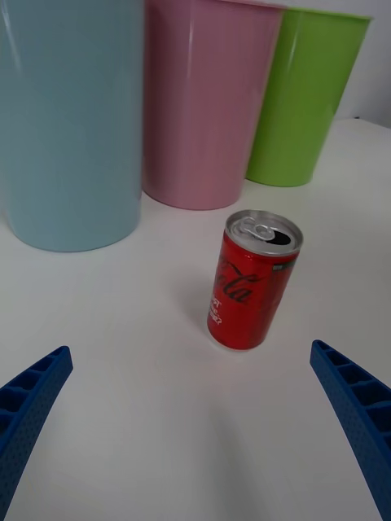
the can width estimate ... 0.05 meters
approx. length of the can ... 0.11 meters
